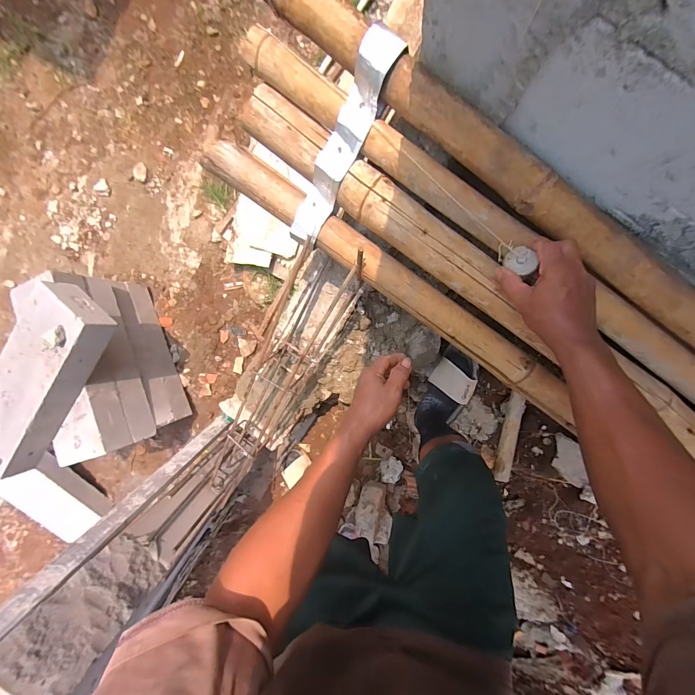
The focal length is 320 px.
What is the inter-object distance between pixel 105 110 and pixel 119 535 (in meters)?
1.755

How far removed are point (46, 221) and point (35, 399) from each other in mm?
1021

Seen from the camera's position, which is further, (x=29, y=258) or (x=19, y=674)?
(x=29, y=258)

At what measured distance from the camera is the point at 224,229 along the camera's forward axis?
1.304 m

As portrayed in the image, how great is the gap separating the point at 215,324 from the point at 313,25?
1.128 metres

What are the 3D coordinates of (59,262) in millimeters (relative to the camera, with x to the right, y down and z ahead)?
(-1286, -381, 1431)

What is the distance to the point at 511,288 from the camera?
38.2cm

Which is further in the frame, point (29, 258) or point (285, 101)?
point (29, 258)

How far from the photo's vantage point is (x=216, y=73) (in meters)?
1.357

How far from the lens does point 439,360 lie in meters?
0.836

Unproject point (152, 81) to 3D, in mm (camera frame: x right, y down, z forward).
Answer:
(-846, -1151, 1389)

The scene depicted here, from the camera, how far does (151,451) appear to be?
1.431 m

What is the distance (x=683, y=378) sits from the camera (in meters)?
0.438

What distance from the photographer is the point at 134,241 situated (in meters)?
1.378

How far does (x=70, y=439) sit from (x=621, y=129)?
4.604ft

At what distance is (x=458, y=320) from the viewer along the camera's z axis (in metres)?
0.473

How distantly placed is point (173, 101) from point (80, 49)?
20.66 inches

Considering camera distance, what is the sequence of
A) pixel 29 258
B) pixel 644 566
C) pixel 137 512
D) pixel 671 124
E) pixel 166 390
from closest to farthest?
pixel 644 566 < pixel 671 124 < pixel 137 512 < pixel 166 390 < pixel 29 258

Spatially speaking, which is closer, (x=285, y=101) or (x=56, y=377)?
(x=285, y=101)

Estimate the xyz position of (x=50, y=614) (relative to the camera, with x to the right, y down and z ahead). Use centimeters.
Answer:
(-37.1, 33.4, 40.0)

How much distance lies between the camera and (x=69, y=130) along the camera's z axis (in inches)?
56.61

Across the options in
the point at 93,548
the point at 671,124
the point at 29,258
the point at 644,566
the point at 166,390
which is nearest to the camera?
the point at 644,566

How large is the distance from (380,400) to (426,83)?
0.373 metres
